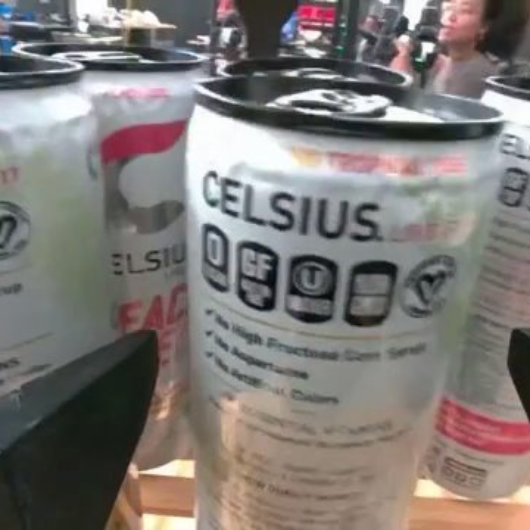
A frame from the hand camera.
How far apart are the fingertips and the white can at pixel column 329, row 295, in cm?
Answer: 2.8 cm
